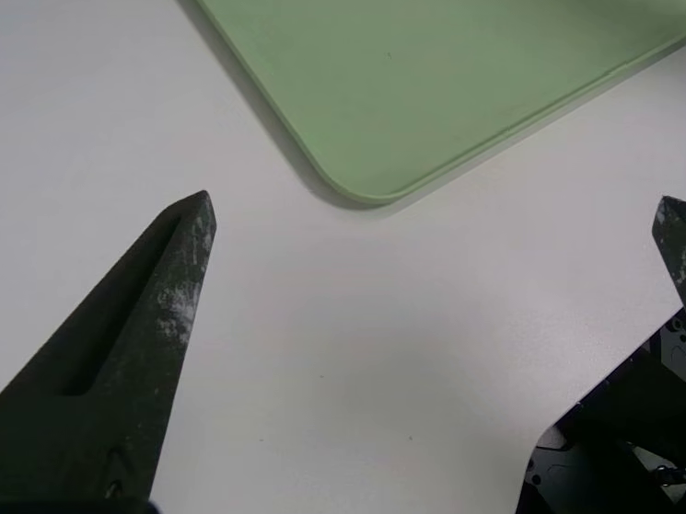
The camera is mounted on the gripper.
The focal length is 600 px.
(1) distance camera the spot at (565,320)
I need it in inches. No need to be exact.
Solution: 13 inches
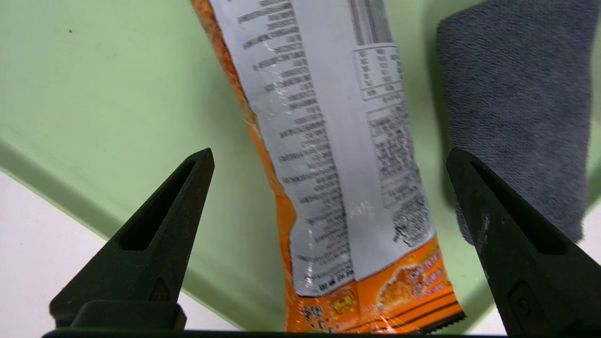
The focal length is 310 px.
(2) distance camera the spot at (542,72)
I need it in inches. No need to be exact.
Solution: 5 inches
